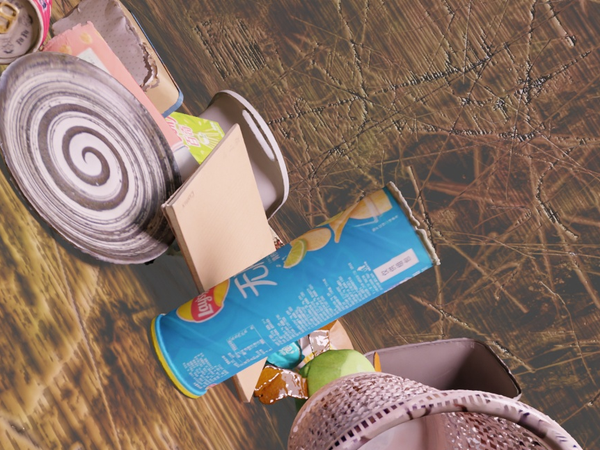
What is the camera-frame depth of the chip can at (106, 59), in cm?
59.2
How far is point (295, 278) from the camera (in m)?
0.446
